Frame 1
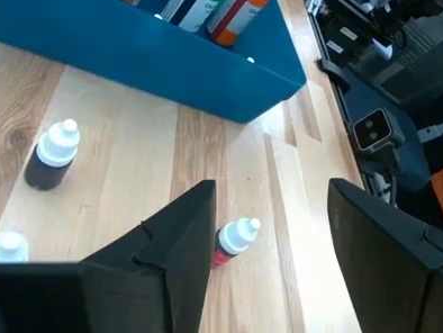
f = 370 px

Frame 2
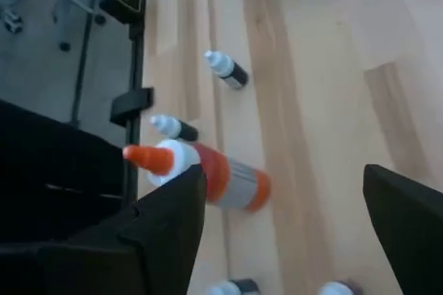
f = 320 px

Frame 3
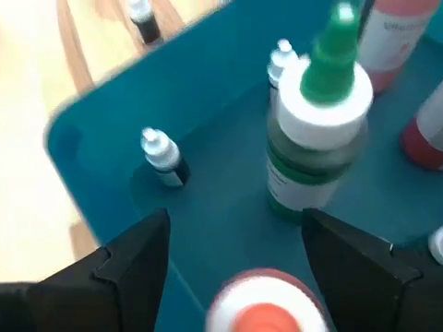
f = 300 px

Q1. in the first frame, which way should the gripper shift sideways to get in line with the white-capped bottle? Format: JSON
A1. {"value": "left"}

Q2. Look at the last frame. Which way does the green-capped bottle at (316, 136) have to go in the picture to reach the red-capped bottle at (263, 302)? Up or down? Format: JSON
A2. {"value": "down"}

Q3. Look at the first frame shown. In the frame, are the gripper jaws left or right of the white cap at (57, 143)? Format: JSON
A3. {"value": "right"}

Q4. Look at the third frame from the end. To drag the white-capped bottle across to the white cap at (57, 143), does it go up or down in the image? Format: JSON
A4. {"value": "up"}

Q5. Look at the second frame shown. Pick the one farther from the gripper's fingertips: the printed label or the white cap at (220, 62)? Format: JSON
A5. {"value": "white cap"}

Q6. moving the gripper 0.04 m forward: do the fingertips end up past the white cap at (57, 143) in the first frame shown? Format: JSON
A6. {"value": false}

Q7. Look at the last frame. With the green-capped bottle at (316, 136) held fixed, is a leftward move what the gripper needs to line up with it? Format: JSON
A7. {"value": false}

